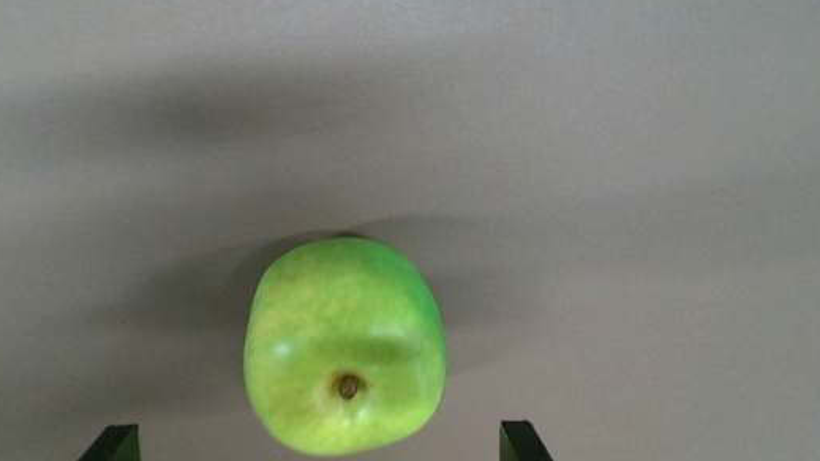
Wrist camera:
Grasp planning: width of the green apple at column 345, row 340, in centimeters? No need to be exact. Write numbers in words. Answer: eight centimetres
